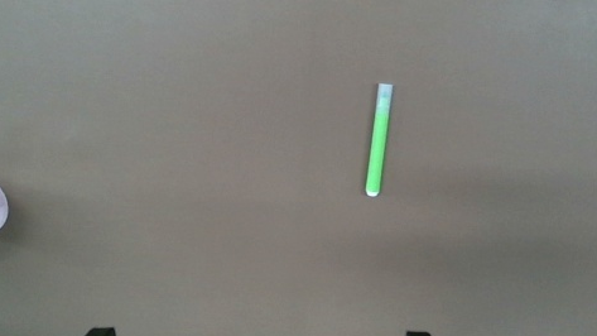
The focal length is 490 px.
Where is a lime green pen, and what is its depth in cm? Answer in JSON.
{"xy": [386, 89], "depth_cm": 54.7}
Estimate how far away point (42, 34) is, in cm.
54.8
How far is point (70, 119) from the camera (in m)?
0.570
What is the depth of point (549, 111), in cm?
55.2
